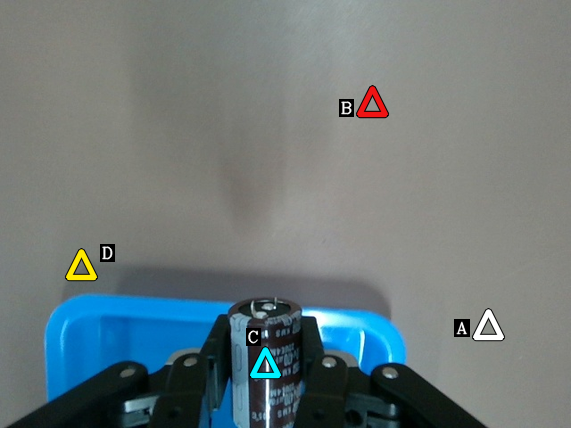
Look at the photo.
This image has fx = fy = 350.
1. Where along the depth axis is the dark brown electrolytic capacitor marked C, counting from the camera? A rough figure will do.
Its depth is about 0.13 metres.
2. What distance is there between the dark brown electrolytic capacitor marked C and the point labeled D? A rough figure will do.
Straight line: 0.21 metres.
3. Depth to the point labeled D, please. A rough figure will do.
Roughly 0.27 metres from the viewpoint.
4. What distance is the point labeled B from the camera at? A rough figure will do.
Roughly 0.25 metres.
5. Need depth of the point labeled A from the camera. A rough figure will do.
It's 0.28 metres away.
